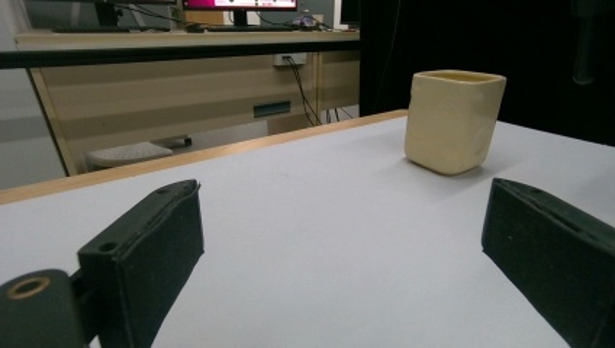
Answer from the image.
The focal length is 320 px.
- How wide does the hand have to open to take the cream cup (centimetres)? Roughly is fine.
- 10 cm.
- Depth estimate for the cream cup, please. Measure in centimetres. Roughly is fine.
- 34 cm.
